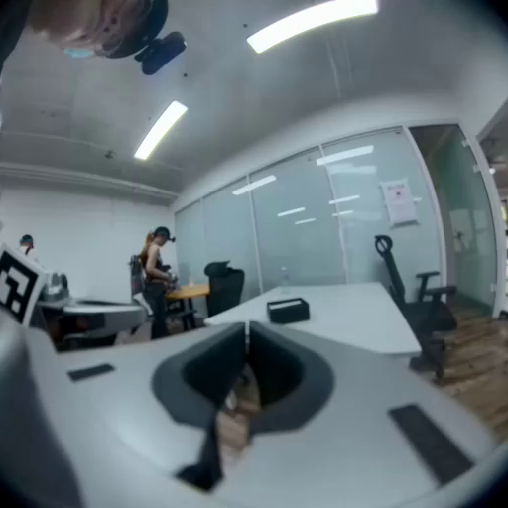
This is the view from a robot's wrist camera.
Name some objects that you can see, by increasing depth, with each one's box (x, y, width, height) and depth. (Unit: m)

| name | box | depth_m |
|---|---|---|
| black box | [267, 298, 43, 26] | 0.673 |
| clear plastic bottle | [280, 266, 10, 28] | 1.249 |
| black office chair | [204, 261, 41, 56] | 1.402 |
| wooden desk | [167, 284, 43, 47] | 1.742 |

